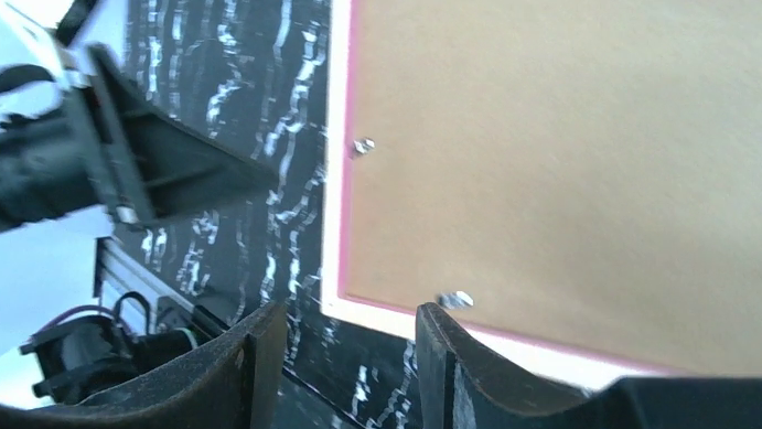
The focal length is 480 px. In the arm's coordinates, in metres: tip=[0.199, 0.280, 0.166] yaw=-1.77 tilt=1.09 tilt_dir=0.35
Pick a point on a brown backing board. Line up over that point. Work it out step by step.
Brown backing board: pixel (593, 184)
Going straight down, the gripper lands at: (543, 286)
Error right in the image ~ 0.026 m
Error up in the image ~ 0.050 m
Image right, in the arm's axes = (cos(yaw), sin(yaw)) = (cos(-1.77), sin(-1.77)) = (-0.198, -0.980)
Image up, in the arm's axes = (-sin(yaw), cos(yaw)) = (0.980, -0.198)
Move = error right * image right + error up * image up = 0.026 * (-0.198, -0.980) + 0.050 * (0.980, -0.198) = (0.044, -0.035) m
New position = tip + move = (0.199, 0.280) + (0.044, -0.035) = (0.243, 0.245) m
Length of the move = sqrt(0.044**2 + (-0.035)**2) = 0.056 m
Lined up before the move (within 0.02 m)? 0.056 >= 0.02, so no
